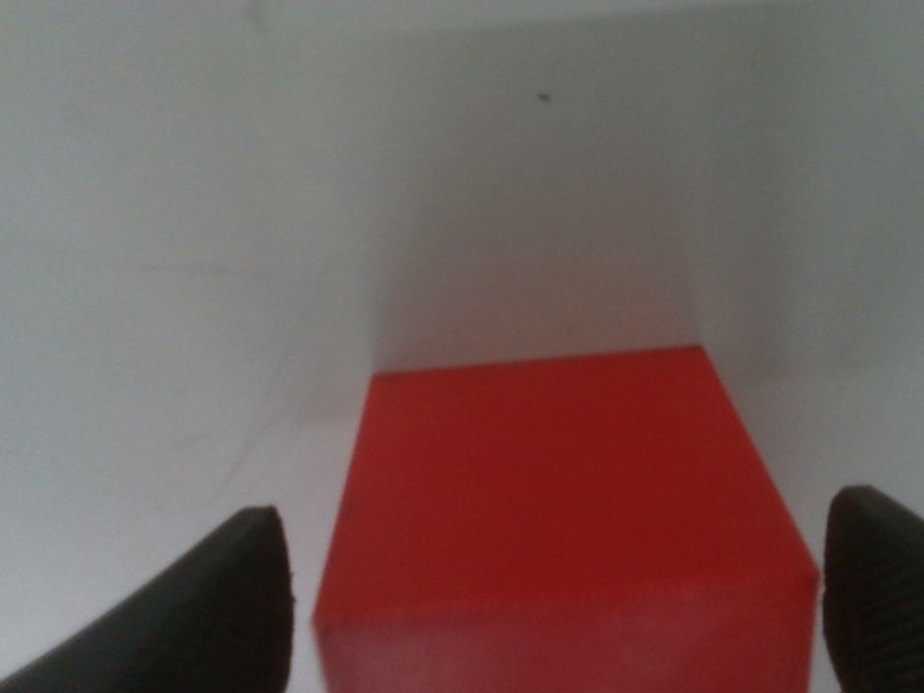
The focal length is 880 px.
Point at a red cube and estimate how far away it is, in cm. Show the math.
Location: (567, 554)
Edge pixels: (338, 520), (789, 520)
Span in pixels = 789 - 338 = 451 px
Physical span ~ 5.0 cm
Distance = focal length * physical span / span in pixels = 880 * 5.0 / 451 = 9.8 cm
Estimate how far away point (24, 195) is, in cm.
12.0
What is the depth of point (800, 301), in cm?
13.3
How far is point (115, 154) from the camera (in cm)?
11.9
